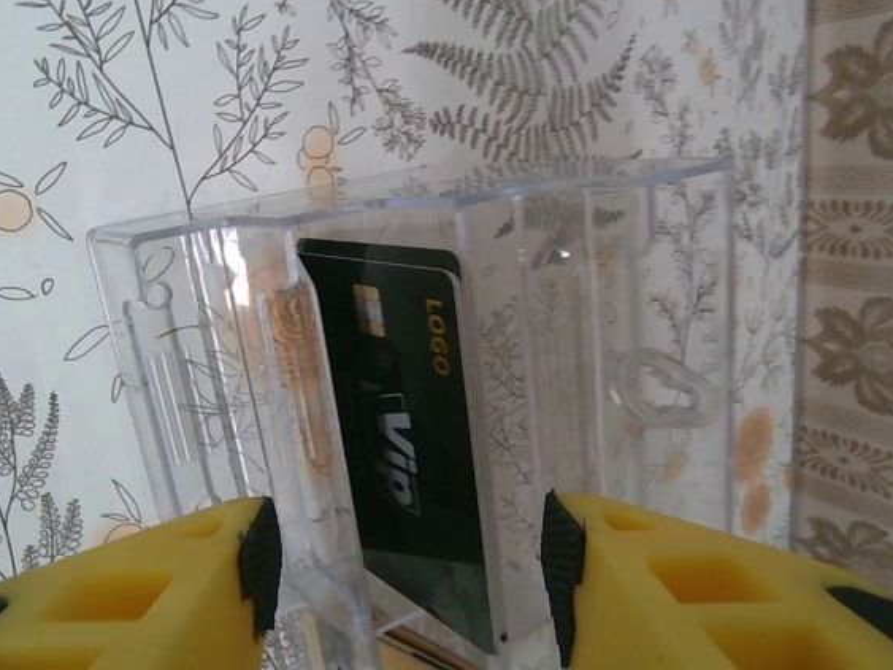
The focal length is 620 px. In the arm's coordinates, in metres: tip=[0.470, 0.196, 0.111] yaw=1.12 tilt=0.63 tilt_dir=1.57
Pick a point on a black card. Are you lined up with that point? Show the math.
Black card: at (389, 297)
Going straight down, the gripper lands at: (223, 372)
Gap right in the picture ≈ 0.015 m
Gap up in the picture ≈ 0.028 m
Picture right, in the arm's axes = (cos(yaw), sin(yaw)) = (cos(1.12), sin(1.12)) = (0.436, 0.900)
Picture up, in the arm's axes = (-sin(yaw), cos(yaw)) = (-0.900, 0.436)
Move = gap right * picture right + gap up * picture up = 0.015 * (0.436, 0.900) + 0.028 * (-0.900, 0.436) = (-0.019, 0.026) m
Target = tip + move = (0.470, 0.196) + (-0.019, 0.026) = (0.451, 0.222) m
Length of the move = sqrt((-0.019)^2 + 0.026^2) = 0.032 m
Lined up (within 0.02 m)? 0.032 >= 0.02, so no
